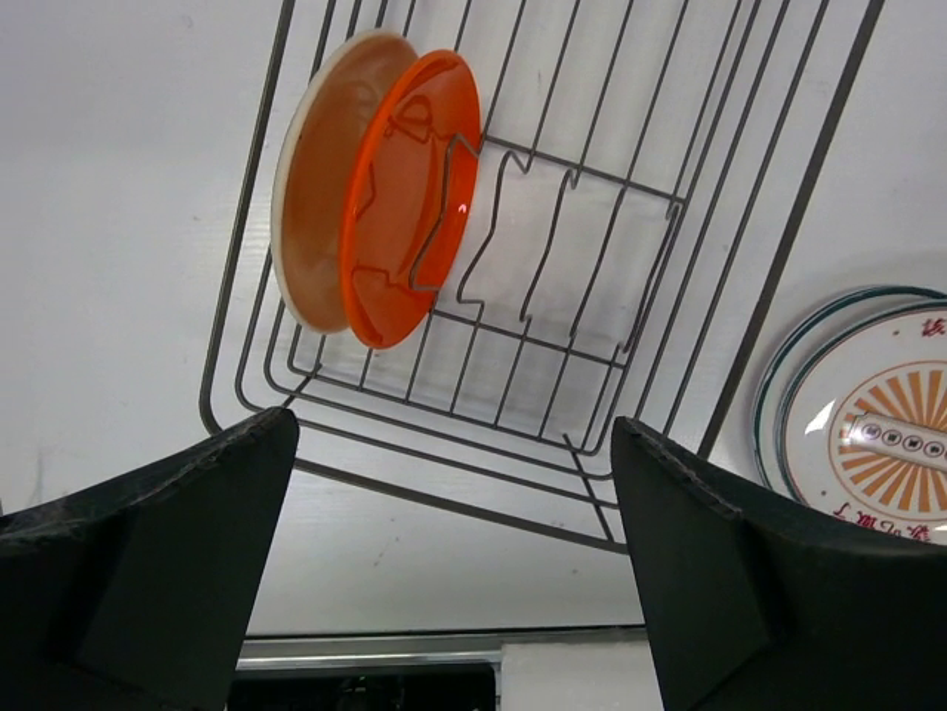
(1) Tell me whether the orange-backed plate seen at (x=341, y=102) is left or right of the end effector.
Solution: Left.
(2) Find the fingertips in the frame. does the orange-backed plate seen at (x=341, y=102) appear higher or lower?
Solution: Higher.
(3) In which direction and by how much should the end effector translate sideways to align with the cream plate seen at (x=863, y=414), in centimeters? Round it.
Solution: Right by 27 cm.
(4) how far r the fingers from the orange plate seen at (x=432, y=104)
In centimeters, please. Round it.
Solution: 20 cm.
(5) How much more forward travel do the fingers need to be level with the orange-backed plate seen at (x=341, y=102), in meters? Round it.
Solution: 0.16 m.
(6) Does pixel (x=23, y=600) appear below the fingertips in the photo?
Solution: Yes.
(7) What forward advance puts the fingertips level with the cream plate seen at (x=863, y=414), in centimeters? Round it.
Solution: 14 cm.
